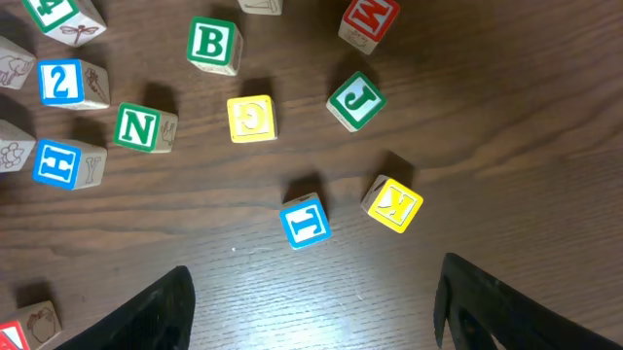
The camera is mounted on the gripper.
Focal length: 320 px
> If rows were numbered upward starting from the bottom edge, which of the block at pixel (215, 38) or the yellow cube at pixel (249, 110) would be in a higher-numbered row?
the block
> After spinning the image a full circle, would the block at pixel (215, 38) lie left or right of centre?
left
